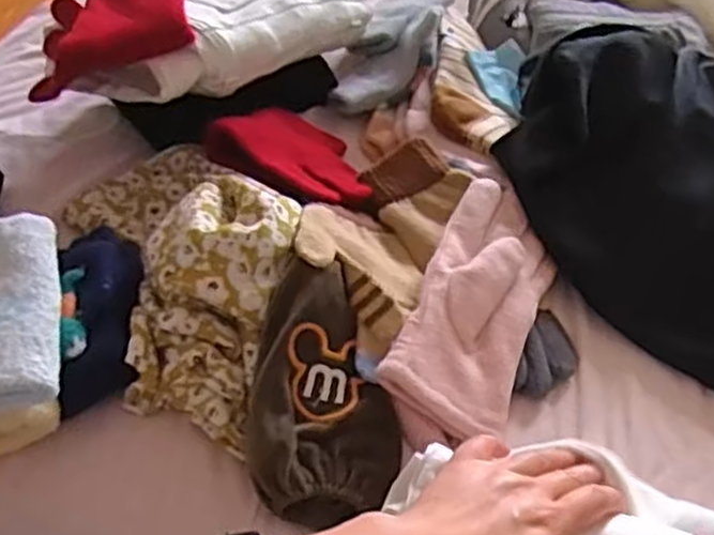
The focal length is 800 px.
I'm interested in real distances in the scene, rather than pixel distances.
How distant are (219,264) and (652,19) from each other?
0.555 metres

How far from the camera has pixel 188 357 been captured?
50.6cm

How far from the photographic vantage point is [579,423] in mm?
528

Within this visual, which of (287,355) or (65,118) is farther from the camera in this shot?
(65,118)

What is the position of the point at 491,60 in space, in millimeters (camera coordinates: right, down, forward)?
(126, -193, 755)

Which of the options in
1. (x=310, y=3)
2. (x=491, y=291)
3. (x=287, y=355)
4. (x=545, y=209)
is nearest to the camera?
(x=287, y=355)

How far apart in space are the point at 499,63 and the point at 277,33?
22.3cm

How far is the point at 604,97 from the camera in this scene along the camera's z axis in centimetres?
62.8

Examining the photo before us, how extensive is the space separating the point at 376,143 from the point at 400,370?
0.840 feet

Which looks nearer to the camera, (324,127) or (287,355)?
(287,355)

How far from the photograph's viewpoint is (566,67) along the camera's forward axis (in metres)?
0.630

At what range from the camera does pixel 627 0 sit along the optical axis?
2.786ft

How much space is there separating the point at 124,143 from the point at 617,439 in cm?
48.9

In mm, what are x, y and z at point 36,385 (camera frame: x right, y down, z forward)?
(-181, 67, 454)

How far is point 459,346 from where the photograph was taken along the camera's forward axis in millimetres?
519

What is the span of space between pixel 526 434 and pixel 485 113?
30.3 centimetres

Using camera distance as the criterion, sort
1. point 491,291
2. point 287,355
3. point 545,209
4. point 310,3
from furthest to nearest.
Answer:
point 310,3 → point 545,209 → point 491,291 → point 287,355

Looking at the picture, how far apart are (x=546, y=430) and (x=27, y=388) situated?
323mm

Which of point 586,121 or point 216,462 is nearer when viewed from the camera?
point 216,462

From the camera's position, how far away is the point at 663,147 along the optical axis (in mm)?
615

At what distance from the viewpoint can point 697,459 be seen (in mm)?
512

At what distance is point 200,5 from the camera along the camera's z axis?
642 mm

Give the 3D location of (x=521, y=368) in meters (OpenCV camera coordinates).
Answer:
(0.112, 0.069, 0.538)
